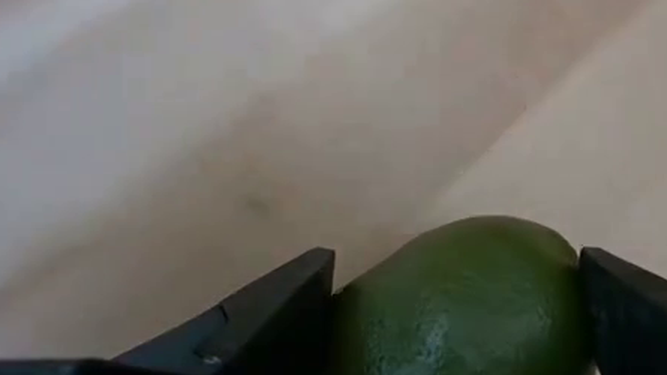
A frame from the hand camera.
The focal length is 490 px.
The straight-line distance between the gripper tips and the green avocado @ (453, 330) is 2.4 centimeters.
